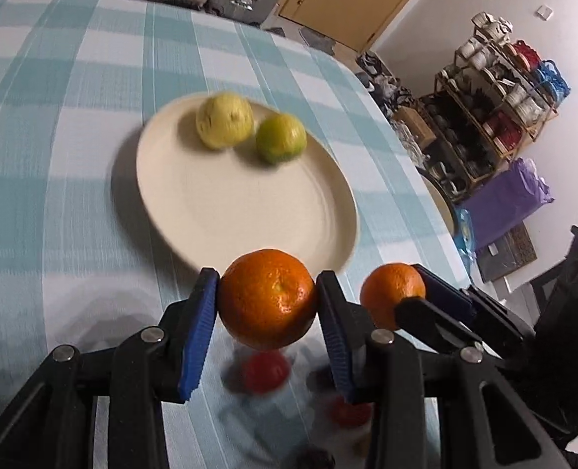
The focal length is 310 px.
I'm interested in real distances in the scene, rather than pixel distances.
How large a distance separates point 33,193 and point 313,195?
250 millimetres

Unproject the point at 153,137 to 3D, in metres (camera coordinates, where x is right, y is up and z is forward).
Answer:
(-0.104, 0.074, 0.211)

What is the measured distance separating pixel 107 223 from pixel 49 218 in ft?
0.14

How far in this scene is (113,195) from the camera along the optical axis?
0.639ft

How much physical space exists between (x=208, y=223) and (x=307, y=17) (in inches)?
91.07

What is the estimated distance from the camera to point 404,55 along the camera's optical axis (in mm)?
2014

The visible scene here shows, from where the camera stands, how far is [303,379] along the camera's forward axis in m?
0.21

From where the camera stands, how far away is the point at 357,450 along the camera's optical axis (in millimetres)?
199

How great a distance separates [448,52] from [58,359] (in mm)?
2438

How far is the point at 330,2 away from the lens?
5.824 ft

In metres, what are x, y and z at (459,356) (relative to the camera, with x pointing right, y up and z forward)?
(0.050, -0.037, 0.074)

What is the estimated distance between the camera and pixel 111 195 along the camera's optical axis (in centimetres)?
19.4

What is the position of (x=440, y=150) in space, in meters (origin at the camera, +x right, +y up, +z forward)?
(0.904, 0.470, 1.604)

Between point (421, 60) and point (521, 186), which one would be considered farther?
point (421, 60)

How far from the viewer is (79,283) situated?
0.513ft

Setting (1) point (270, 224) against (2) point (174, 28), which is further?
(2) point (174, 28)

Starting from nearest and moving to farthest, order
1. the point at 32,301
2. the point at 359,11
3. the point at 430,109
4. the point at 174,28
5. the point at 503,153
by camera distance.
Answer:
the point at 32,301 → the point at 174,28 → the point at 503,153 → the point at 430,109 → the point at 359,11

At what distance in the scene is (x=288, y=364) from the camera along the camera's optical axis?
7.26 inches

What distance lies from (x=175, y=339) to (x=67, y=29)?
14.99 inches

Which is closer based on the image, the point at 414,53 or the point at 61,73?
the point at 61,73

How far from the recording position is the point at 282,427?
18.3cm

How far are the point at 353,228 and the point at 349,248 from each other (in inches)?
0.97

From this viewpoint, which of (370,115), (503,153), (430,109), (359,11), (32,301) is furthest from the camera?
(359,11)
